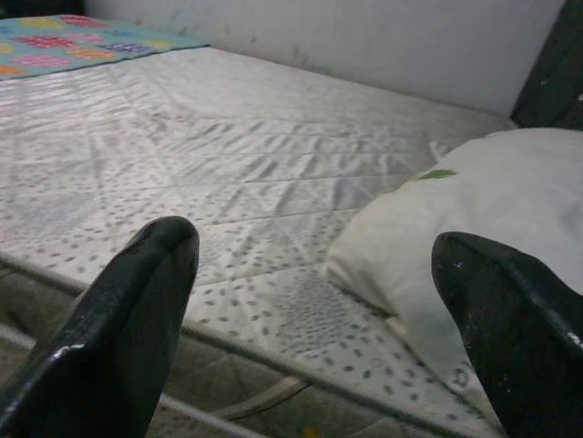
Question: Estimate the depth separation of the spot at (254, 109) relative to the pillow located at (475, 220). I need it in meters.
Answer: Estimated 0.574 metres.

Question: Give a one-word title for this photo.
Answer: Bed

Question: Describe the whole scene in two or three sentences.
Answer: Two dark gripper fingers reach in from the bottom of the view towards a bed-like surface covered in pale, quilted fabric with small dark spots. A plain whitish pillow with a small green mark lies on the right, and a colourful patterned cloth is at the far left. A pale wall runs along the back.

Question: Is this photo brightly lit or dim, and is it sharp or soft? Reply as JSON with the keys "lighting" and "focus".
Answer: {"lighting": "dim", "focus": "soft"}

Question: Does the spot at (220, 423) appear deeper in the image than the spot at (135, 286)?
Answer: Yes.

